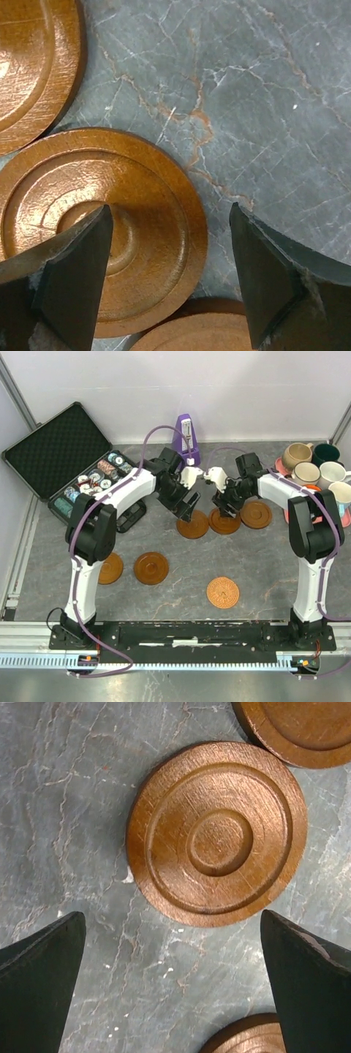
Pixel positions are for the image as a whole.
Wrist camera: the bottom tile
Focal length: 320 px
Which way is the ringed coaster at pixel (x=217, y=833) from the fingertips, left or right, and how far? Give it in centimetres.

right 2.7

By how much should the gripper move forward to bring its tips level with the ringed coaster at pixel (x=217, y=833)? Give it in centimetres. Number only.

5.8

